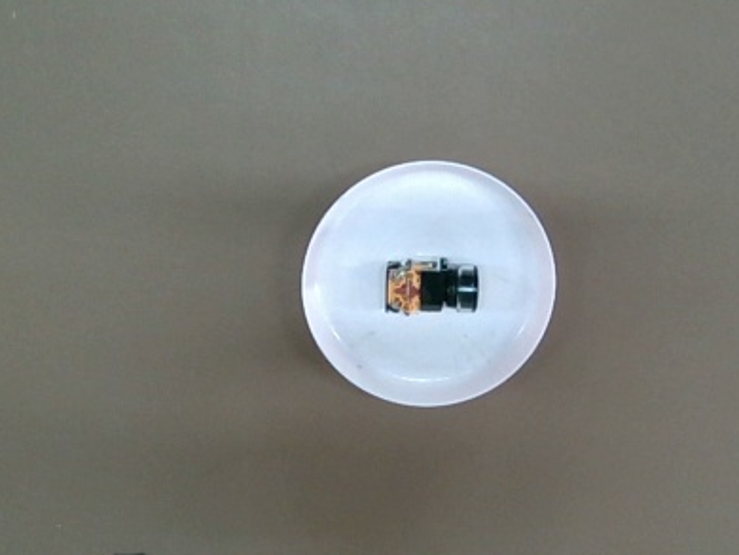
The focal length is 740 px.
| pixel of the plate | [368, 355] |
